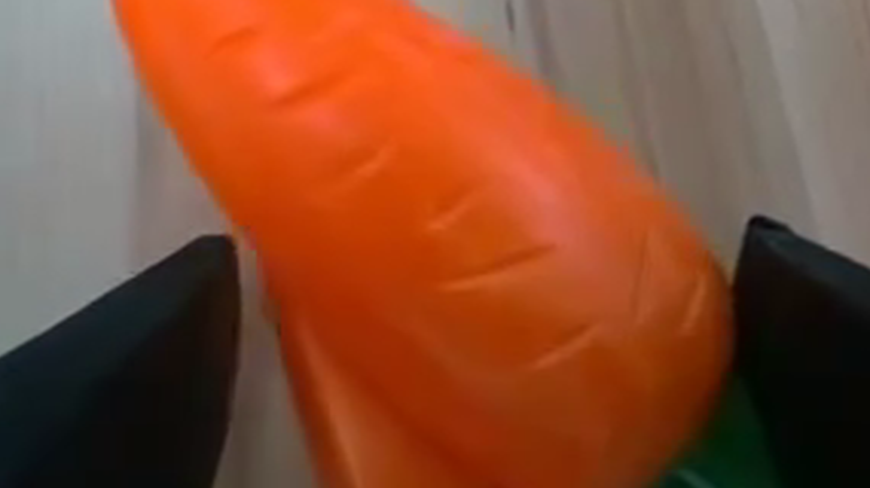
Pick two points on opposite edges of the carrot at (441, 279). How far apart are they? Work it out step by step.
Actual span ≈ 4.0 cm
Edge pixels: (283, 349), (657, 186)
Span in the image = sqrt((657 - 283)^2 + (349 - 186)^2) = 408 px
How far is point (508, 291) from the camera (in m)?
0.085
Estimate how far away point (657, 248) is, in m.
0.089
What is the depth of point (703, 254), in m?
0.094
